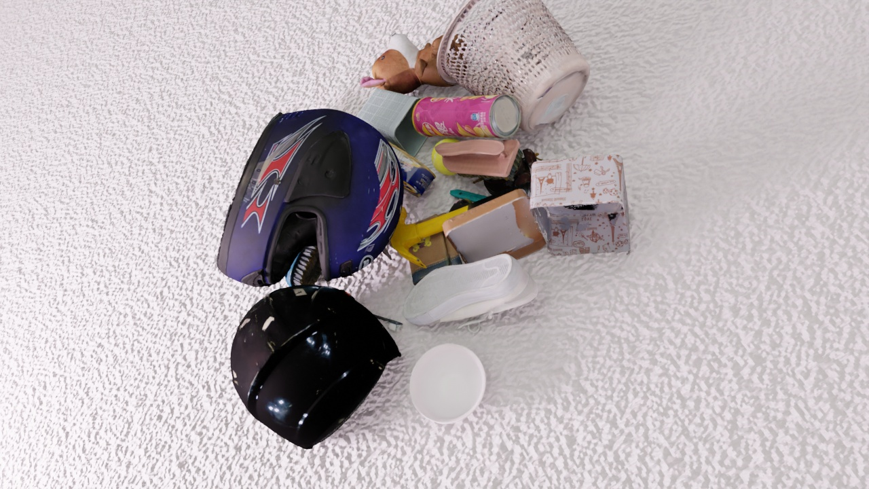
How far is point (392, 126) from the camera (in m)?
1.13
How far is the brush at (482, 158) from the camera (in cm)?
102.1
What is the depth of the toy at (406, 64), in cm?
120.1
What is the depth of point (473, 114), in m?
1.02
